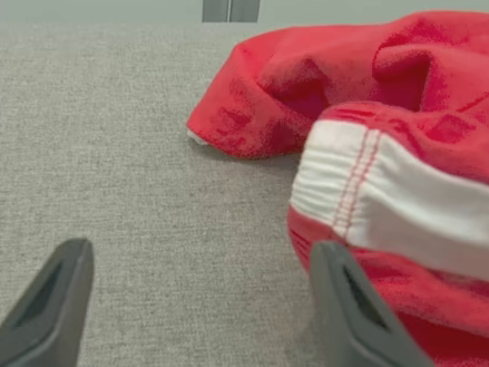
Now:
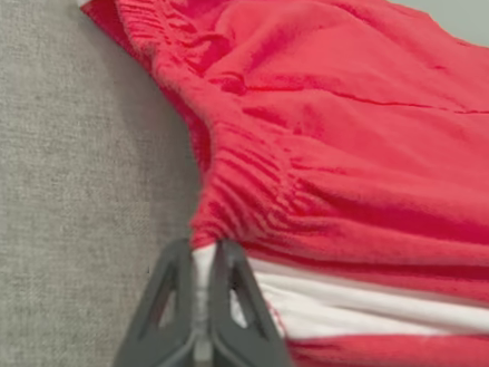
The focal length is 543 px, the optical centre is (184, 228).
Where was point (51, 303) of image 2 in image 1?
out of view
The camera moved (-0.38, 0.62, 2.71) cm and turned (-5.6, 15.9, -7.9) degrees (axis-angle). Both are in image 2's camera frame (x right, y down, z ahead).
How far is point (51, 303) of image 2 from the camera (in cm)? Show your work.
Same point in image 1: out of view, so can't triangulate
Depth ≈ 13.7 cm
